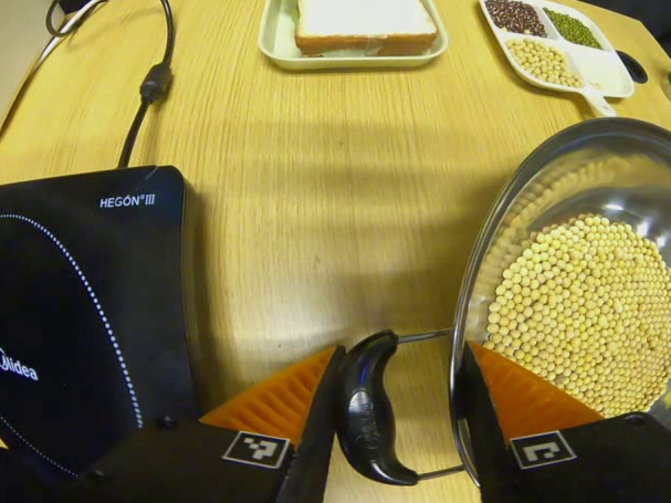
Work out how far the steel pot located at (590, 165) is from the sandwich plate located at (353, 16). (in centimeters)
Roughly 20.9 cm.
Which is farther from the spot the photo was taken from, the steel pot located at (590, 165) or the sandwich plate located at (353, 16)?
The sandwich plate.
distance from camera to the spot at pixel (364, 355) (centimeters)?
Roughly 13.7 cm.
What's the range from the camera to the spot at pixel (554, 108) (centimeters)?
Roughly 23.6 cm.
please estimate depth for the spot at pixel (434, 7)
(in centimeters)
Roughly 26.3 cm.
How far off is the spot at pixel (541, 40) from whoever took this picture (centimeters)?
Roughly 23.8 cm.
